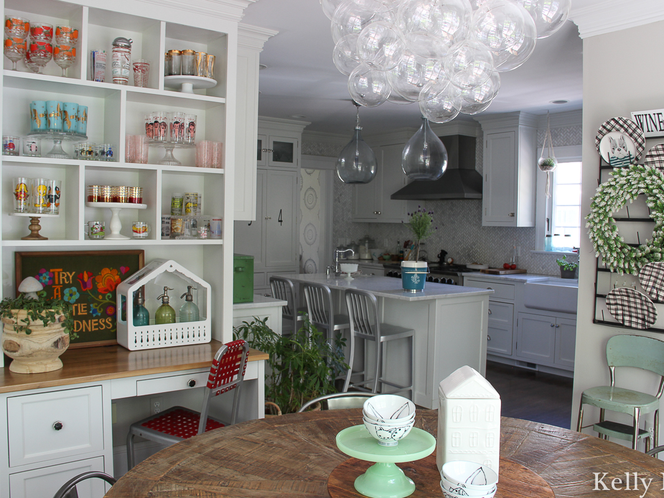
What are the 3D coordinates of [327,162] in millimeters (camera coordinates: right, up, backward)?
(-60, 1211, -7509)

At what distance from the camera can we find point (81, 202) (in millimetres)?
2478

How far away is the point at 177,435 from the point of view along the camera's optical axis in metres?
2.41

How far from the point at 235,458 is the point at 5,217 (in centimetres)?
175

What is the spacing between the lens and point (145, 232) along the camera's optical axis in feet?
8.93

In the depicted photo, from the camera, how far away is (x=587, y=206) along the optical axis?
311 centimetres

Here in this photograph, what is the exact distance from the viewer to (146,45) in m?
2.80

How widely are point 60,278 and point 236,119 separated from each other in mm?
1365

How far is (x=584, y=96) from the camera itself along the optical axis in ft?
10.3

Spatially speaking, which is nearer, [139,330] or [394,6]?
[394,6]

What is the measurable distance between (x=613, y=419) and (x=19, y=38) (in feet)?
11.8

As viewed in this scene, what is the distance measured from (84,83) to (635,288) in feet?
9.75

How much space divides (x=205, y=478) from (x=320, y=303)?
312 centimetres

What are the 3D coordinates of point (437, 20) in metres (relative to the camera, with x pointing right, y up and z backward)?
(0.27, 0.58, -1.37)

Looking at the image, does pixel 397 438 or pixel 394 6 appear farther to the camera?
pixel 394 6

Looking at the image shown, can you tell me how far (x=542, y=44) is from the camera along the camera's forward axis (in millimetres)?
3448

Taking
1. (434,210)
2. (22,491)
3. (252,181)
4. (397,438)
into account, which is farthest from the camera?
(434,210)

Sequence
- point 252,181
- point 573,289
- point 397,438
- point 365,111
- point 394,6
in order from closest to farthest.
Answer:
1. point 397,438
2. point 394,6
3. point 252,181
4. point 573,289
5. point 365,111

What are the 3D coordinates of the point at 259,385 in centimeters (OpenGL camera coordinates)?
(-37, -69, -273)

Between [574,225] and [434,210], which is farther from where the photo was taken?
[434,210]

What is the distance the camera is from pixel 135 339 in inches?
105

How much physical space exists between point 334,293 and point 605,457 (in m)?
3.42

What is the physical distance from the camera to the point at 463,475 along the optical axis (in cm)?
119
